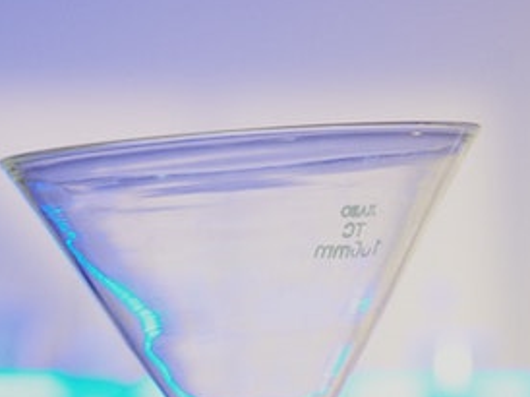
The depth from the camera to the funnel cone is 65.5 cm.
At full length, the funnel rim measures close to 10.0 cm.
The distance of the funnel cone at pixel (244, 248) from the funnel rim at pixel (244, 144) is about 2.3 cm.
